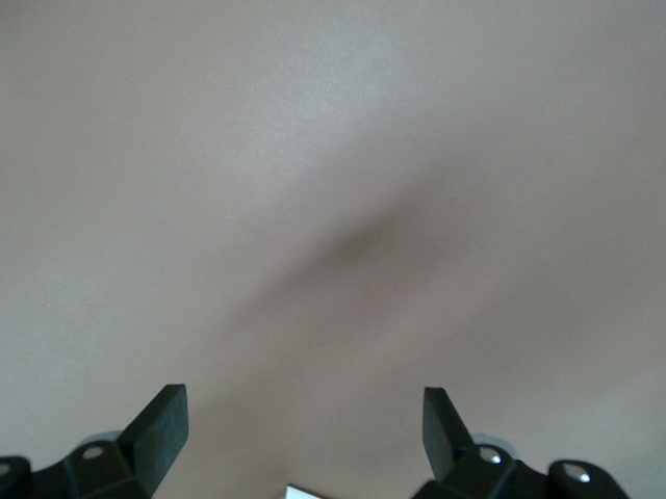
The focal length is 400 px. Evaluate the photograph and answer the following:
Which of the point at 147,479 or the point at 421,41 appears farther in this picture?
the point at 421,41

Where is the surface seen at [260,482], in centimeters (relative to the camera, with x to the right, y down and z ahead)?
(-8.9, 27.7, 47.6)

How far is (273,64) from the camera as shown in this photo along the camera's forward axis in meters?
0.356

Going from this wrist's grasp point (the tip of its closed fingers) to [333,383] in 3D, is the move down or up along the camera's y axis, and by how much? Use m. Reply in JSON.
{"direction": "down", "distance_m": 0.084}

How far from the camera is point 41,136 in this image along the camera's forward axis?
1.232 ft

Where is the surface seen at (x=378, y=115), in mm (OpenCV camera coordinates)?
(39, -123, 366)

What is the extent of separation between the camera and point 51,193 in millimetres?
390

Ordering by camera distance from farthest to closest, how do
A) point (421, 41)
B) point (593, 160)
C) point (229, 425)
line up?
point (229, 425) > point (593, 160) > point (421, 41)

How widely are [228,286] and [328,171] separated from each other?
0.508 feet

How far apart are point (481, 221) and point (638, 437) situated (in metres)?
0.318

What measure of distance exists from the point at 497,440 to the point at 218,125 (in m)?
0.451

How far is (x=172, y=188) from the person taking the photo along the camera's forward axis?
0.386 m

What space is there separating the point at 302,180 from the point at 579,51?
0.884 feet

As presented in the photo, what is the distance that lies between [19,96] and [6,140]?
1.75 inches

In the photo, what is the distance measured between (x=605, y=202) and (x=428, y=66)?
0.214 metres

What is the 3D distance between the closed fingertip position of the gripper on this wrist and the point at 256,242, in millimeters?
254

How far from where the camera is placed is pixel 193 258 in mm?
404

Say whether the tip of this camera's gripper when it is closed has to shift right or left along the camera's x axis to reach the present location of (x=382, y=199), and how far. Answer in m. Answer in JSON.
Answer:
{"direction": "right", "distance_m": 0.056}

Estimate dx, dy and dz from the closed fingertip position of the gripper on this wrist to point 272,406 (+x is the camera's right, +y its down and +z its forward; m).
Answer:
(-0.060, 0.114, 0.284)

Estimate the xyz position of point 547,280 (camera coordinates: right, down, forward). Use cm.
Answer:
(21.4, 2.9, 40.5)

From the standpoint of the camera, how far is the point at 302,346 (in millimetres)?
428

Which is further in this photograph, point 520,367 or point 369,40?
point 520,367

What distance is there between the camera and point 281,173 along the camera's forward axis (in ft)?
1.250

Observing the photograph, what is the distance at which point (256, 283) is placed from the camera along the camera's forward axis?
1.345 ft

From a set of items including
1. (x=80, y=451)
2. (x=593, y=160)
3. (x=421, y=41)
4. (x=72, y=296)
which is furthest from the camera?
(x=72, y=296)

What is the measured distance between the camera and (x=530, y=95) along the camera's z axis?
1.178ft
